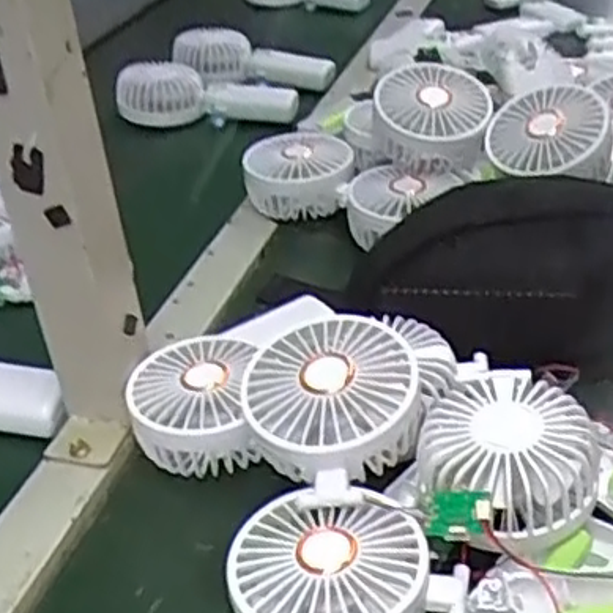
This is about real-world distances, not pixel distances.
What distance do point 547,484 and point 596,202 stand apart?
21.5 cm

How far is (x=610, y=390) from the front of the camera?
525 mm

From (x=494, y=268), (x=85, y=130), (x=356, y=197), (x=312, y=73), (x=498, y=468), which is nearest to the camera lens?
(x=498, y=468)

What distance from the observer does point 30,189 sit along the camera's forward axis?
457 millimetres

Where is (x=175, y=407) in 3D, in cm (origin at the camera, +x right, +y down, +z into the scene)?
(-7.0, 5.5, 49.5)

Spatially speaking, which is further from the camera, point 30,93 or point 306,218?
point 306,218

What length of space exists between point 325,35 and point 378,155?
0.576 metres

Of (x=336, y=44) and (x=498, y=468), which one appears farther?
(x=336, y=44)

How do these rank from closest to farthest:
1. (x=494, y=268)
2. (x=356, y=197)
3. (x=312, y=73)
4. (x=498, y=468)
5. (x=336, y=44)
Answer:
(x=498, y=468) < (x=494, y=268) < (x=356, y=197) < (x=312, y=73) < (x=336, y=44)

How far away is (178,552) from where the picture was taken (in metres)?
0.467

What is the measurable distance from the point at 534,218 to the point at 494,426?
156 mm

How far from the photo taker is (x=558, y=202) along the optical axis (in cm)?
54.9

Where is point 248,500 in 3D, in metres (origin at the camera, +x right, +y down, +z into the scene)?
(-0.031, 0.103, 0.484)

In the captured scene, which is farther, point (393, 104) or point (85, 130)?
point (393, 104)

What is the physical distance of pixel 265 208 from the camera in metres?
0.726

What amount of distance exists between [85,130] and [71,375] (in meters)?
0.140

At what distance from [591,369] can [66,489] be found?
31.5 centimetres

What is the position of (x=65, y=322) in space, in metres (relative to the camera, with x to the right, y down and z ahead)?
(-0.130, 0.009, 0.501)

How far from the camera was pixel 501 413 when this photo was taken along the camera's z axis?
17.13 inches

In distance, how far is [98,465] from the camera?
0.507 m

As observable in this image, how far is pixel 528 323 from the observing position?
1.787 feet

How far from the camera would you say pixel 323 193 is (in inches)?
28.11

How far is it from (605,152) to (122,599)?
1.411 ft
